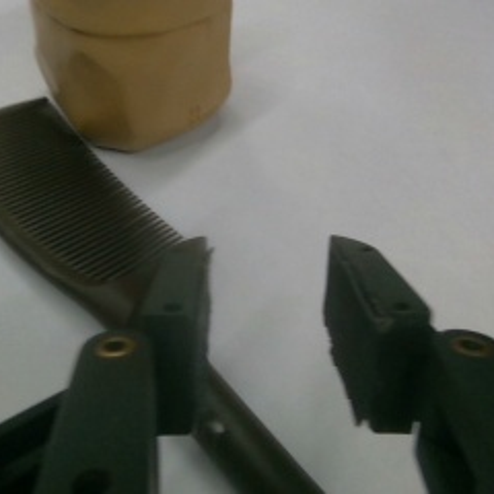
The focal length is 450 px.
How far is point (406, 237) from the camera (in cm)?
20.3
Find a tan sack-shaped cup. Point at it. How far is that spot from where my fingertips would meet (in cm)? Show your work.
Where the fingertips would meet: pixel (265, 272), depth ≈ 11.2 cm
Tan sack-shaped cup: pixel (132, 54), depth ≈ 15.4 cm
Ahead = object depth − fingertip depth = 15.4 − 11.2 = 4.2 cm
Right of the fingertips ≈ -4.2 cm
Down from the fingertips ≈ -7.3 cm
Straight-line distance = √(ahead² + right² + down²) = √(4.2² + (-4.2)² + (-7.3)²) = 9.4 cm
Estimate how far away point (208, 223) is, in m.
0.186
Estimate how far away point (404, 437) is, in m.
0.155
